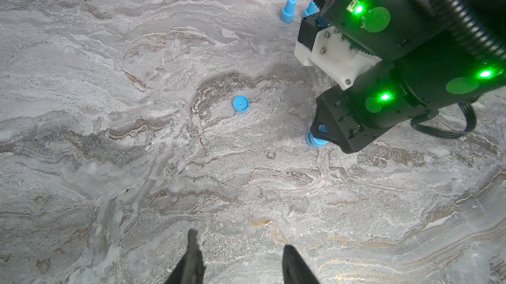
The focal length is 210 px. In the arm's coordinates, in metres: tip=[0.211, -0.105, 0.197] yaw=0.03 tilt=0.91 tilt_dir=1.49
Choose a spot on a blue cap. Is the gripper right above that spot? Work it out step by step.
Blue cap: at (287, 13)
Going straight down, the gripper lands at: (222, 247)
Offset right in the image ≈ 0.116 m
Offset up in the image ≈ 0.392 m
Image right, in the arm's axes = (cos(yaw), sin(yaw)) = (cos(0.03), sin(0.03)) = (1.000, 0.030)
Image up, in the arm's axes = (-sin(yaw), cos(yaw)) = (-0.030, 1.000)
Move = offset right × image right + offset up × image up = 0.116 × (1.000, 0.030) + 0.392 × (-0.030, 1.000) = (0.104, 0.395) m
Goal = tip + move = (0.211, -0.105) + (0.104, 0.395) = (0.315, 0.290) m
Distance to move = √(0.104² + 0.395²) = 0.408 m
Lined up (within 0.02 m)? 0.408 ≥ 0.02, so no
